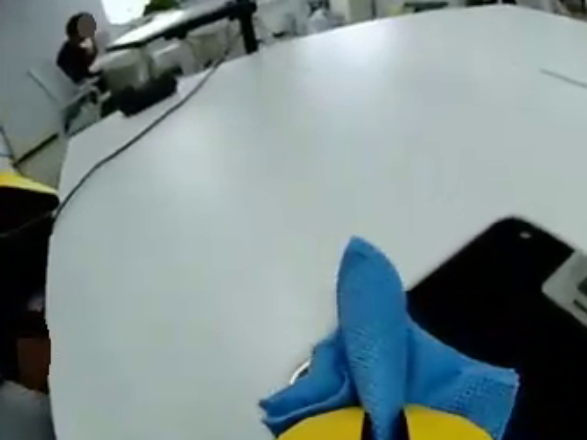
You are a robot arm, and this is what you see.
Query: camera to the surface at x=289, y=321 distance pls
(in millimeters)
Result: 169 mm
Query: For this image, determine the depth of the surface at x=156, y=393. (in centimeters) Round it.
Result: 15 cm
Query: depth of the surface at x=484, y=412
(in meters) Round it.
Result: 0.09 m
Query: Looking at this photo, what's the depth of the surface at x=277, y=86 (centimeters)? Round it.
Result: 44 cm
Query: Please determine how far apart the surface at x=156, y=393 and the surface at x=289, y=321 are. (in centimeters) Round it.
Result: 7 cm
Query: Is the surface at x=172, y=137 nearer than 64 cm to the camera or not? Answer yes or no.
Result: yes
